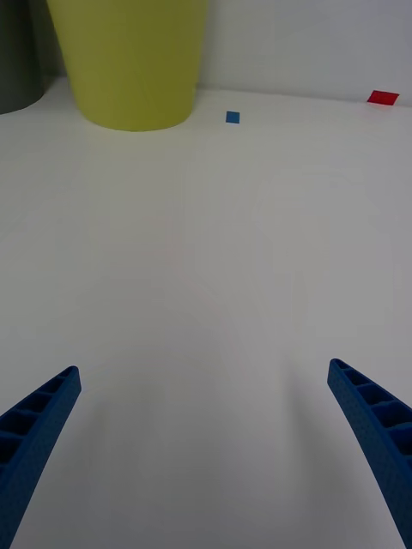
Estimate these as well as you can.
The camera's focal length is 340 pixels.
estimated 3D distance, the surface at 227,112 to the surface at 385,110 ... 10.4 inches
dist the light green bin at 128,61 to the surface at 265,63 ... 10.0 inches
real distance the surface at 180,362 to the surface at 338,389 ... 4.1 inches
